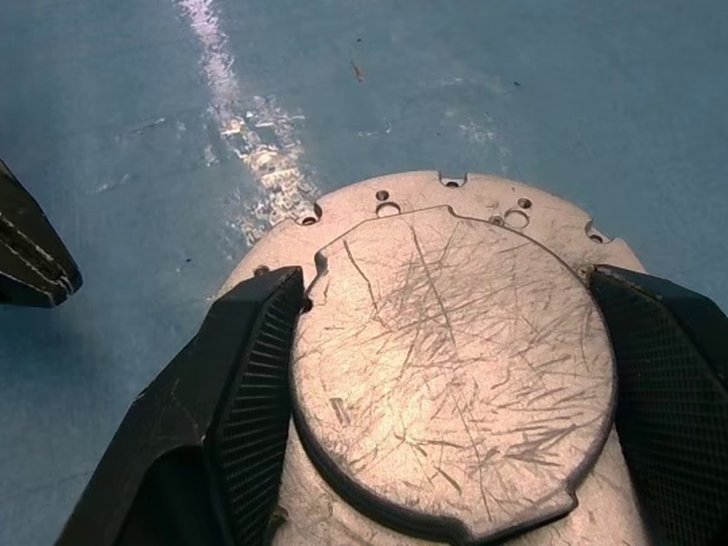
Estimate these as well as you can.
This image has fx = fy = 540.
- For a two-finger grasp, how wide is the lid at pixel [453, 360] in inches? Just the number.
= 2.0
